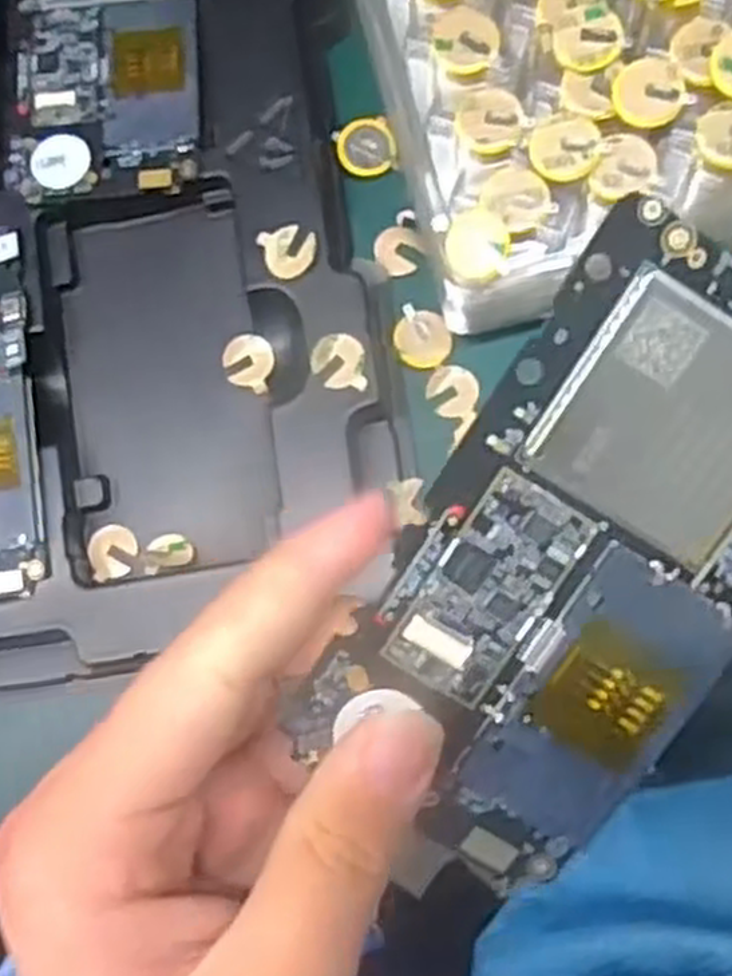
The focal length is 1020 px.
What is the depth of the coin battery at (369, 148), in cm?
35.4
